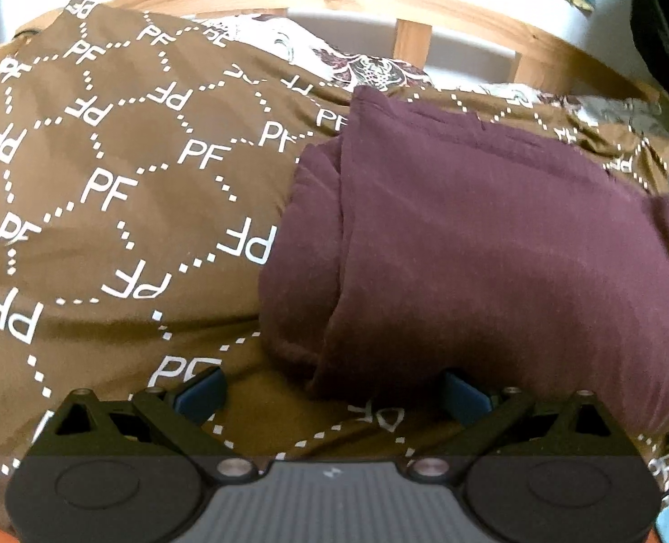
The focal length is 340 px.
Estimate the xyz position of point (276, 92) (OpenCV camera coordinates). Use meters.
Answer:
(-0.054, -0.169, 0.280)

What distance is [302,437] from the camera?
138 millimetres

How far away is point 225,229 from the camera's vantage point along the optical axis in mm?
200

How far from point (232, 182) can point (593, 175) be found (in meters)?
0.34

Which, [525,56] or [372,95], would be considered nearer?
[372,95]

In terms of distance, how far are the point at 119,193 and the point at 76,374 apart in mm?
113

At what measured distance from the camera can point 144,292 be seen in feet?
0.53

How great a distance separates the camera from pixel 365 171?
0.22 metres

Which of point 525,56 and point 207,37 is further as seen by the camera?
point 525,56

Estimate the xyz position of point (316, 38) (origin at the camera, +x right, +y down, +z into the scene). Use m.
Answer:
(-0.023, -0.293, 0.347)

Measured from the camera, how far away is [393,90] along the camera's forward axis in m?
0.32

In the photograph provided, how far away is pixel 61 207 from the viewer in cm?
15.4

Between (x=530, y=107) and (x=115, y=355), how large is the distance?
1.425ft

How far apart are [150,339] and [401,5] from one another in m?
0.46

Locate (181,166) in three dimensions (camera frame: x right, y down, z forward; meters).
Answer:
(-0.105, -0.073, 0.207)

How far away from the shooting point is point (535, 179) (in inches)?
9.79

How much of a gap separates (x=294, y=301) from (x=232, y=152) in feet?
0.45

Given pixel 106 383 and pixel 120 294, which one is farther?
pixel 120 294

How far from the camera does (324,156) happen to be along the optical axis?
0.23 metres

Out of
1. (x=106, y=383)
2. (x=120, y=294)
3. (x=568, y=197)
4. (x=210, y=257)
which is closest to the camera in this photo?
(x=106, y=383)

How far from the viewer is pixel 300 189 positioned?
215 mm

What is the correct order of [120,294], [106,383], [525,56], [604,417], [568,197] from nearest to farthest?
[604,417], [106,383], [120,294], [568,197], [525,56]

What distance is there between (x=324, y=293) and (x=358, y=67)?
332mm
